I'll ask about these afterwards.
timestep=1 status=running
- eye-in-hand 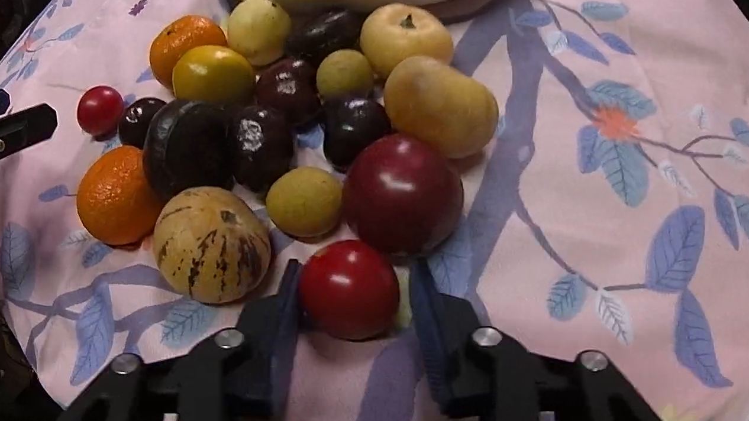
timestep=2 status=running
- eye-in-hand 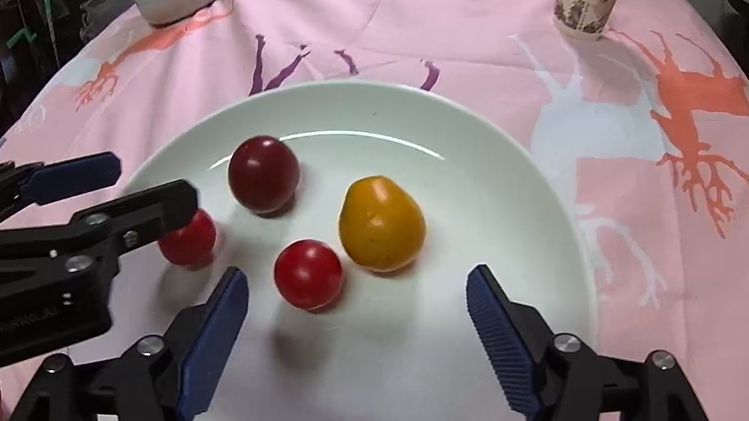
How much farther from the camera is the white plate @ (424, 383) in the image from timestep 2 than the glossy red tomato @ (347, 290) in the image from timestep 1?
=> 3.6 centimetres
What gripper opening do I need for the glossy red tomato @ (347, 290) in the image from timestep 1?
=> ~3.0 centimetres
